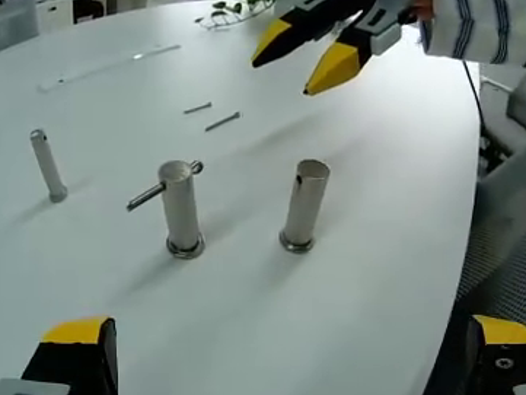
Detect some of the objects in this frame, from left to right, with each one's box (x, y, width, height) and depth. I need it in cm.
- metal cylinder: [31, 128, 36, 75]; 20.6 cm
- metal cylinder: [159, 160, 45, 98]; 18.7 cm
- metal cylinder: [280, 159, 51, 95]; 17.4 cm

